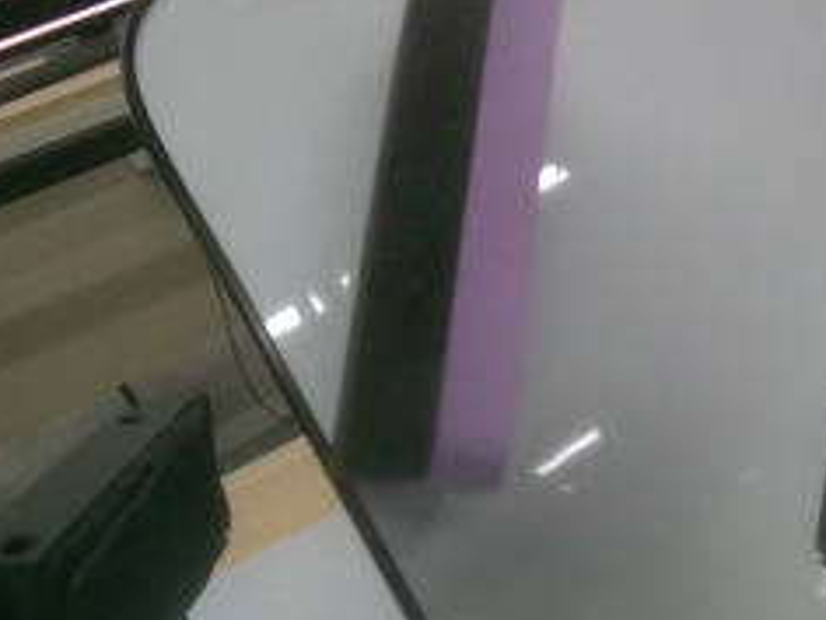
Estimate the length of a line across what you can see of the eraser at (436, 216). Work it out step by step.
Physical span: about 2.8 cm
Edge pixels: (371, 209), (534, 229)
Apparent span = sqrt((534 - 371)^2 + (229 - 209)^2) = 164 px
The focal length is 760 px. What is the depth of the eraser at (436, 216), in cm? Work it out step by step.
Depth = focal length * physical span / apparent span = 760 * 2.8 / 164 = 13.0 cm
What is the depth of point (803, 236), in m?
0.20
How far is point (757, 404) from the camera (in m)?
0.19
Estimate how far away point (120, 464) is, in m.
0.08
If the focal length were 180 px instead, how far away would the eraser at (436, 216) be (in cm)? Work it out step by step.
Depth = focal length * physical span / apparent span = 180 * 2.8 / 164 = 3.1 cm
